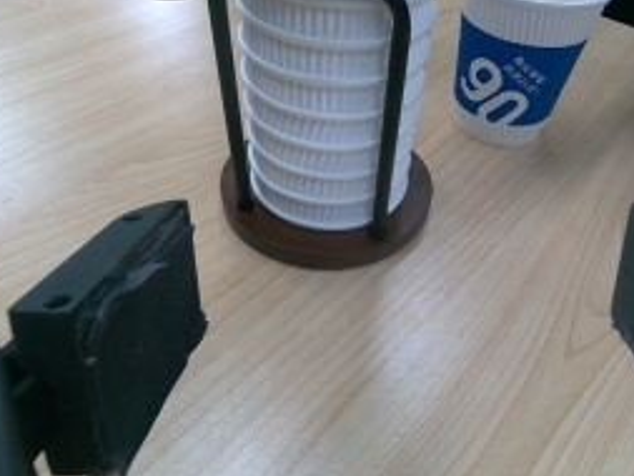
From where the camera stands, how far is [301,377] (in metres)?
0.21

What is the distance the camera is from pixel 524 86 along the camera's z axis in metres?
0.29

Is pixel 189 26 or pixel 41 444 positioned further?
pixel 189 26

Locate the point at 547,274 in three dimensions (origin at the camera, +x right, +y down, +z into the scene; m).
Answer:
(0.111, 0.018, 0.252)

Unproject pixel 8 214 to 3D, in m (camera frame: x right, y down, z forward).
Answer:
(-0.146, -0.011, 0.276)

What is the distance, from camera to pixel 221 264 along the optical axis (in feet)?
0.83

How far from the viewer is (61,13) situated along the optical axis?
1.406ft

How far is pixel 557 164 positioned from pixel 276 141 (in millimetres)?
182

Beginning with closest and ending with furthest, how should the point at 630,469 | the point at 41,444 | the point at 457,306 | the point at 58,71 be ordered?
the point at 41,444
the point at 630,469
the point at 457,306
the point at 58,71

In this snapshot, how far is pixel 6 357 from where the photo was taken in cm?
7.4

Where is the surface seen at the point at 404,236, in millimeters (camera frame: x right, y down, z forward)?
(42, -1, 256)

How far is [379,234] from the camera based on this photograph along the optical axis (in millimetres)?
249

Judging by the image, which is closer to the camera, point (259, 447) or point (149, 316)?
point (149, 316)

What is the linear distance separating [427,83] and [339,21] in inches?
8.07

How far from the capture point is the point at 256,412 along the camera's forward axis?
204mm

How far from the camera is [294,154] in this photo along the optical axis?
22.8cm

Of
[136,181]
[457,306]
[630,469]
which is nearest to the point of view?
[630,469]

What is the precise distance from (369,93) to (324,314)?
9.4 centimetres

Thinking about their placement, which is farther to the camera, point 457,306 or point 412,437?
point 457,306

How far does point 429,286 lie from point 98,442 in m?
0.19

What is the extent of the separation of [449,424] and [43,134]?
268 millimetres

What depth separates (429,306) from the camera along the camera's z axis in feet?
0.78
